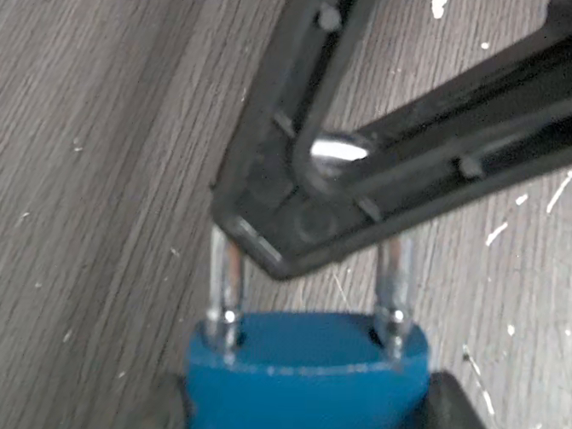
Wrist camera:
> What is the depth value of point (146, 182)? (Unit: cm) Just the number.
18.7
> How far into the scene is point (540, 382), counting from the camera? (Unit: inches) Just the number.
6.7
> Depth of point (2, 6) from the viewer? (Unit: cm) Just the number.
20.5
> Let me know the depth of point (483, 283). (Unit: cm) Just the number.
17.7
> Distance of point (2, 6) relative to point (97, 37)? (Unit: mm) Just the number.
40
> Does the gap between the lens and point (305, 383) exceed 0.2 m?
no
